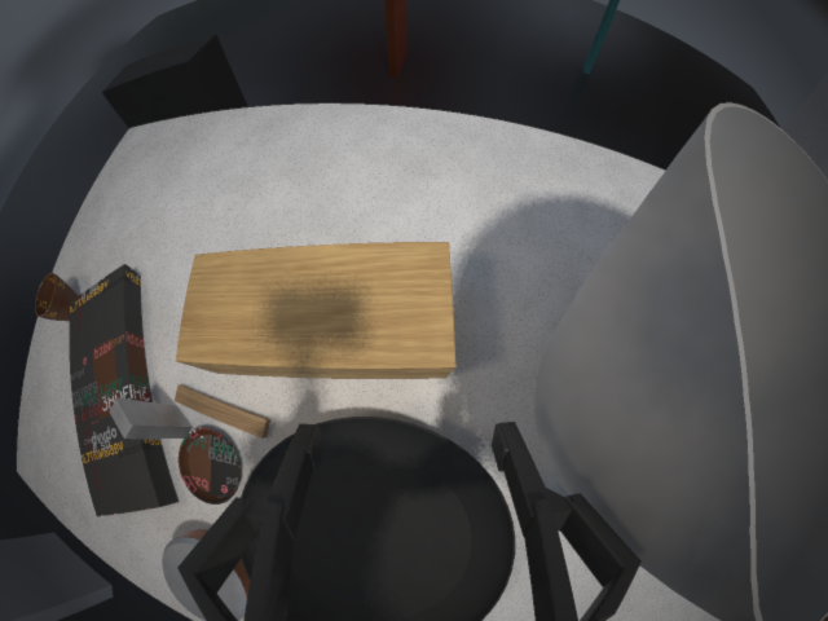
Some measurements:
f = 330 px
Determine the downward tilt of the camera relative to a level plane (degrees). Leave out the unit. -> 72
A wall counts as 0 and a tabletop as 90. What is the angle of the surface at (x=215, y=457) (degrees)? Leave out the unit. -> 90
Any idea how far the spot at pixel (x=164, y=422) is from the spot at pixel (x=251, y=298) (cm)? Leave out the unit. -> 12.9
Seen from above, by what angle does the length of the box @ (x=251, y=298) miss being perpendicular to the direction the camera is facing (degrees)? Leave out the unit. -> 1
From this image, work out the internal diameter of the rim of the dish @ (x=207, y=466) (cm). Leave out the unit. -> 6.1
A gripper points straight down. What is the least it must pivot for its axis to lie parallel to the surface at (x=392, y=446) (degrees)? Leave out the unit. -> 61
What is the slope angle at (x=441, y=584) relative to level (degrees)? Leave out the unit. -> 0
